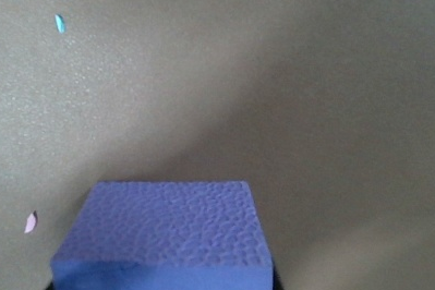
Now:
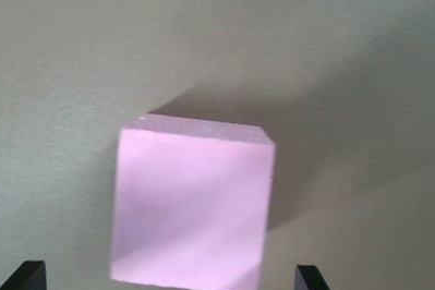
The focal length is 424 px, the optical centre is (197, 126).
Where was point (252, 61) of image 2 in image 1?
out of view
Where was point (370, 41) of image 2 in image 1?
out of view
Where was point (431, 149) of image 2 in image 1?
out of view
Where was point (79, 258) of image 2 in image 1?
out of view
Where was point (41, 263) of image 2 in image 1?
on the gripper
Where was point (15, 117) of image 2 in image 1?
out of view
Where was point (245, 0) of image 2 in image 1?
out of view
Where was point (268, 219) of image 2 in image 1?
out of view
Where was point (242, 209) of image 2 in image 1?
out of view
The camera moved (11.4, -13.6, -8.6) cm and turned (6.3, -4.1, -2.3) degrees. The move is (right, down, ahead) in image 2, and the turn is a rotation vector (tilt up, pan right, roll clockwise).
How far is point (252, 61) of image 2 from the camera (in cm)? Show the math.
Same point in image 1: out of view, so can't triangulate
Depth ≈ 21.6 cm
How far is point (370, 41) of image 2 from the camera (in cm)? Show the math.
Same point in image 1: out of view, so can't triangulate
Depth ≈ 21.2 cm
